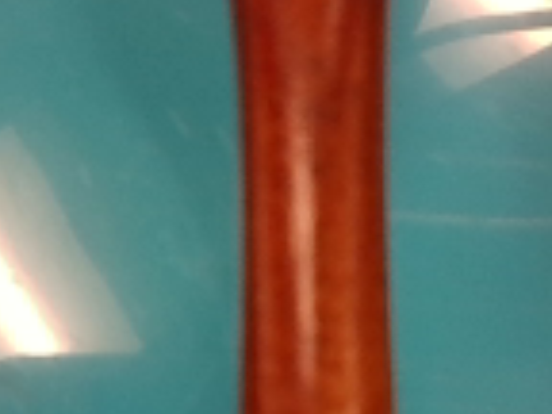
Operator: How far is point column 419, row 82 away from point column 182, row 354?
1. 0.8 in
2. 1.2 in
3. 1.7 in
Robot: 3.
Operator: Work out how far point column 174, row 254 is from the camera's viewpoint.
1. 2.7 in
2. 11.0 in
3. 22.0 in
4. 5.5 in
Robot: 4.
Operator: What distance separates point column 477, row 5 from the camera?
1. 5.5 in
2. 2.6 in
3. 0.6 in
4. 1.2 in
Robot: 1.
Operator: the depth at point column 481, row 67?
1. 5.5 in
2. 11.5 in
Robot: 1.
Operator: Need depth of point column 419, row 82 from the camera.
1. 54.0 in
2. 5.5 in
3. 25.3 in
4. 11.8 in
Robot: 2.
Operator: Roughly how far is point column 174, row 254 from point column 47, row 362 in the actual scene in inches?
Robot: 0.8 in
